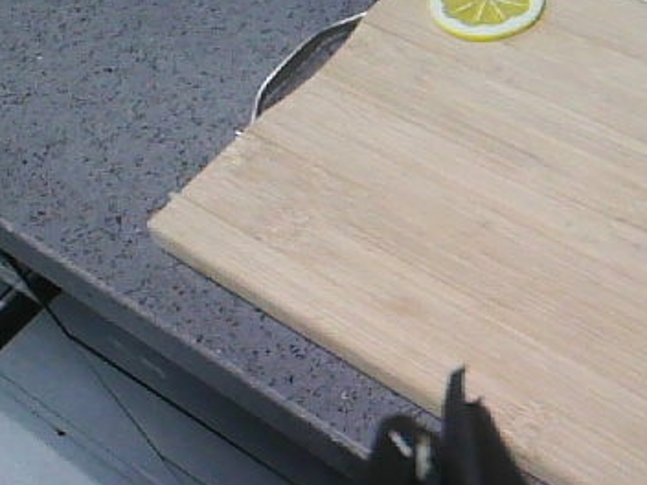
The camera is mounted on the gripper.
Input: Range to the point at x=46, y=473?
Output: 129.1 cm
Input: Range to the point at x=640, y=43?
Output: 42.4 cm
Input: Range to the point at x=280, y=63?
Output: 47.5 cm
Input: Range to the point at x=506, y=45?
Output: 43.7 cm
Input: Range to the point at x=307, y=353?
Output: 36.9 cm
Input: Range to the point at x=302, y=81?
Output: 45.7 cm
